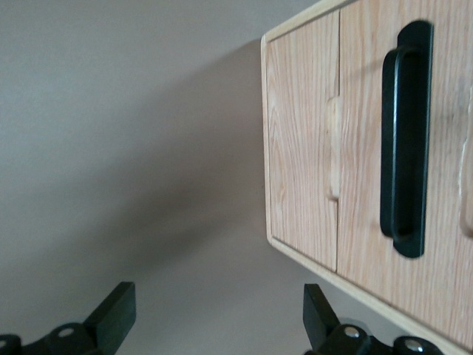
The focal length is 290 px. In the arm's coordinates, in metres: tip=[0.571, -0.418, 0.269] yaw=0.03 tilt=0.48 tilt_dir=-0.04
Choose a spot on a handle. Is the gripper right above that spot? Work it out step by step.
Handle: pixel (406, 140)
Spot straight below the gripper: (140, 186)
Gap right in the image ≈ 0.190 m
Gap up in the image ≈ 0.067 m
Image right, in the arm's axes = (cos(yaw), sin(yaw)) = (cos(0.03), sin(0.03)) = (1.000, 0.030)
Image up, in the arm's axes = (-sin(yaw), cos(yaw)) = (-0.030, 1.000)
Move = gap right · image right + gap up · image up = 0.190 · (1.000, 0.030) + 0.067 · (-0.030, 1.000) = (0.188, 0.073) m
Goal = tip + move = (0.571, -0.418) + (0.188, 0.073) = (0.759, -0.345) m
Length of the move = √(0.188² + 0.073²) = 0.202 m
Lined up (within 0.02 m)? 0.202 ≥ 0.02, so no
